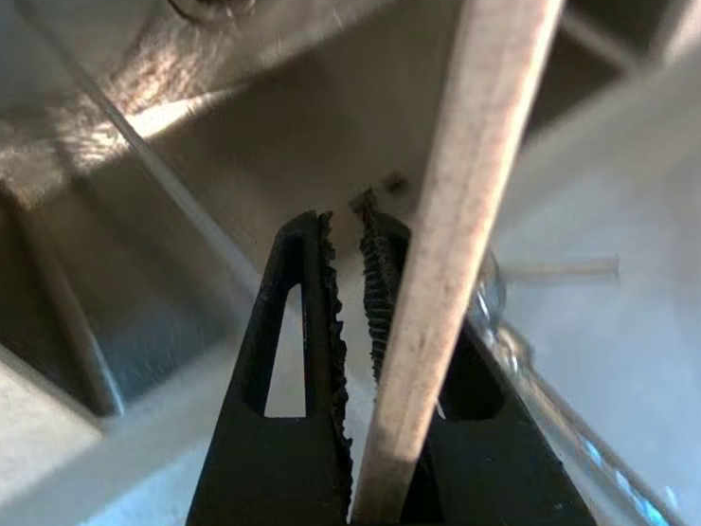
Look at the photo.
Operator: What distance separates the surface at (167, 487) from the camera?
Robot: 0.458 m
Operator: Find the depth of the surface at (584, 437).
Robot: 0.426 m
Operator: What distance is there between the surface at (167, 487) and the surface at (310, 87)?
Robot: 0.349 m
